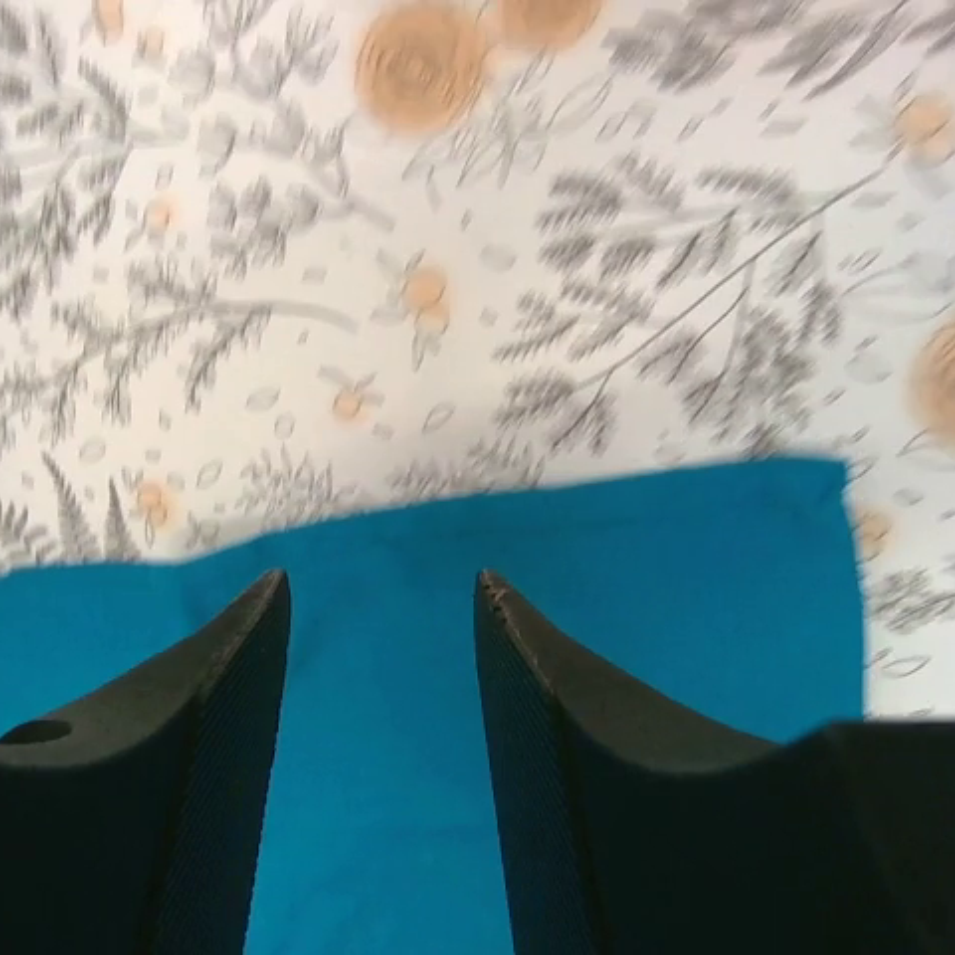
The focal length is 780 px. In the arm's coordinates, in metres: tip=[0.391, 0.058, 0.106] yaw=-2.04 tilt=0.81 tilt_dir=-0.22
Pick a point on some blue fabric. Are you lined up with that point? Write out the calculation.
Blue fabric: pixel (707, 577)
Going straight down, the gripper lands at: (461, 522)
Error right in the picture ≈ 0.071 m
Error up in the picture ≈ -0.013 m
Picture right, in the arm's axes = (cos(yaw), sin(yaw)) = (cos(-2.04), sin(-2.04)) = (-0.452, -0.892)
Picture up, in the arm's axes = (-sin(yaw), cos(yaw)) = (0.892, -0.452)
Move = error right * picture right + error up * picture up = 0.071 * (-0.452, -0.892) + (-0.013) * (0.892, -0.452) = (-0.044, -0.057) m
New position = tip + move = (0.391, 0.058) + (-0.044, -0.057) = (0.347, 0.001) m
Length of the move = sqrt((-0.044)^2 + (-0.057)^2) = 0.072 m
Lined up (within 0.02 m)? 0.072 >= 0.02, so no
